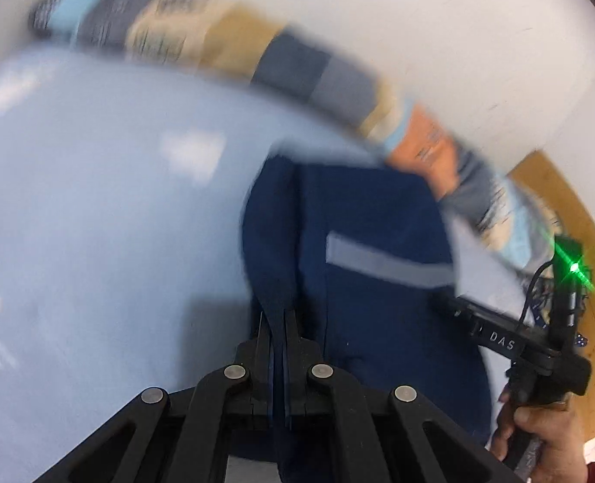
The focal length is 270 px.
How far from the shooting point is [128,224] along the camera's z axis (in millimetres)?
183

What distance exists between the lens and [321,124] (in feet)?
1.534

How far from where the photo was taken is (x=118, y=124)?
0.236 meters

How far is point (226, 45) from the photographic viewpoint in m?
0.370

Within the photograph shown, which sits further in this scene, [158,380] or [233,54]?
[233,54]

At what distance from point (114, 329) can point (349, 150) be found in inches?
17.43

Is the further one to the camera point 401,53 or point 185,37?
point 401,53

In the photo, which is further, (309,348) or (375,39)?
(375,39)

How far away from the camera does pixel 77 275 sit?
5.48 inches

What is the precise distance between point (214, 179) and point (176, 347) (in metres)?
0.170

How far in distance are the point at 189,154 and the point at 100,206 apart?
0.117 metres

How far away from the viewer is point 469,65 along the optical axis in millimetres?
723

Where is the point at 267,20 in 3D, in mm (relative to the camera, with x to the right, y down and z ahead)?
(-48, -426, 380)

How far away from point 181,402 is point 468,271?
0.536 meters

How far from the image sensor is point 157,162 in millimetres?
234

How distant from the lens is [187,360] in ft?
0.492

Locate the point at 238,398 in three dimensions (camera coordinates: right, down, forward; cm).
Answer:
(-1.6, 4.5, 6.6)

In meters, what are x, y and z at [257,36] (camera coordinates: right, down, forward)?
(-0.063, -0.368, 0.369)

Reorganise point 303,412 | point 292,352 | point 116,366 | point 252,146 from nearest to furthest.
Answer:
point 303,412 < point 292,352 < point 116,366 < point 252,146

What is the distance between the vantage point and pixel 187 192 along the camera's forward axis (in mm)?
232

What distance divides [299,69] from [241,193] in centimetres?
29.8

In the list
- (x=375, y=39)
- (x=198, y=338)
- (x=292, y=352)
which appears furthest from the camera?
(x=375, y=39)
